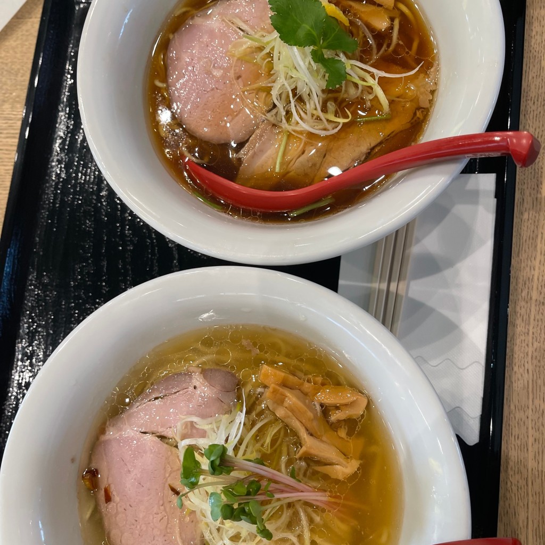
(1) Can you tell me whether the white paper napkin at pixel column 452, row 296 or the green sprout garnish at pixel column 242, row 488 is the bigger object?
Solution: white paper napkin
(2) To pick up the green sprout garnish at pixel column 242, row 488, how wide is it across (millimetres)?
Solution: 28
(3) Give me the longest visible dimension of the green herb leaf at pixel column 189, row 470. Give it in millimetres.
Solution: 18
(4) What's the real length of the sliced chashu pork at pixel column 330, row 149, longest dimension (millimetres)?
Solution: 106
